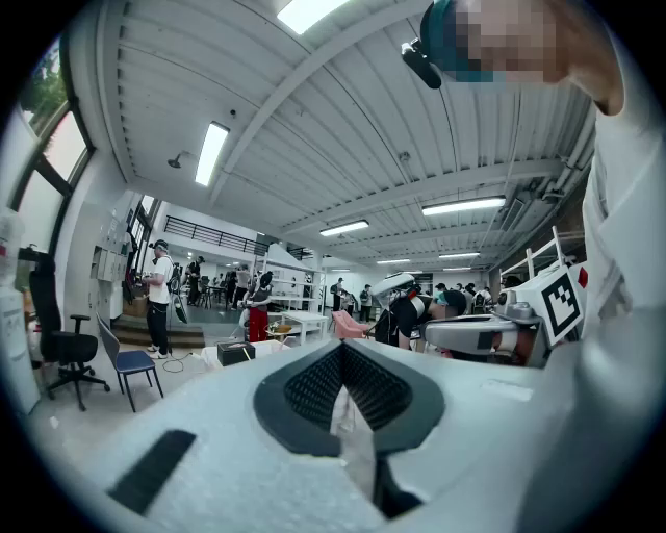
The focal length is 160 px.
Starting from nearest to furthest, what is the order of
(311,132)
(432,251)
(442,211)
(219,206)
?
(311,132) < (442,211) < (219,206) < (432,251)

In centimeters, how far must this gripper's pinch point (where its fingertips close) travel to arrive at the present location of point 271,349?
123.4

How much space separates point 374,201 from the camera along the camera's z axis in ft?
7.910

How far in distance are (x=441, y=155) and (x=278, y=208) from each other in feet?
9.722

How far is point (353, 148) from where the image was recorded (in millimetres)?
1574

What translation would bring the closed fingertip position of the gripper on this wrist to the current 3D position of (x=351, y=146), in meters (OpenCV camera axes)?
(0.144, -1.418, 1.441)

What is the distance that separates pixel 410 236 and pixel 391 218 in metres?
1.030

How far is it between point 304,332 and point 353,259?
3.031 m

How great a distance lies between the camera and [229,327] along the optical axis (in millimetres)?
2940

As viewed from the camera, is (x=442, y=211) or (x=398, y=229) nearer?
(x=442, y=211)

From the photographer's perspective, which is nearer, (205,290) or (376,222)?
(376,222)

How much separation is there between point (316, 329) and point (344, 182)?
381.1cm

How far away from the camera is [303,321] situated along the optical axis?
8.332 ft

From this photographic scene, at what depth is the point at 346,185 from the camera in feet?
7.485

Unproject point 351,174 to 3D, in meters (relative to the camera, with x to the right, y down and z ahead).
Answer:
(0.185, -1.272, 2.018)

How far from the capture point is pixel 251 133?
1.194 metres

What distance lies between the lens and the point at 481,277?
13.939 feet

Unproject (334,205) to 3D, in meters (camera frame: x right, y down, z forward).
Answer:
(-0.064, -1.133, 2.877)

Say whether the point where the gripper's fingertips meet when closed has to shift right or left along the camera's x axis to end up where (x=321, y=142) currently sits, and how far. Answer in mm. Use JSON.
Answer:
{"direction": "left", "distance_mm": 199}

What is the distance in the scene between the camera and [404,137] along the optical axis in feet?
4.405

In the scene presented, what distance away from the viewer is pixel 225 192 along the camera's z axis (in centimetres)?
240.4

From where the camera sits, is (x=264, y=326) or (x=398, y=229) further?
(x=398, y=229)

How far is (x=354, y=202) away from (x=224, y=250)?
4.834 meters

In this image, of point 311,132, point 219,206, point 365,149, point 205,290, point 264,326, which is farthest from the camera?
point 205,290

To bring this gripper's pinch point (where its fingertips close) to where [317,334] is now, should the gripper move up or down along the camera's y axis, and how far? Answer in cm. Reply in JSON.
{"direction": "down", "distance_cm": 184.0}

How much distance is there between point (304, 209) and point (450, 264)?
15.894 feet

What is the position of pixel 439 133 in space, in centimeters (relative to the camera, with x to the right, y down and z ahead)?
(106.4, -137.9, 118.6)
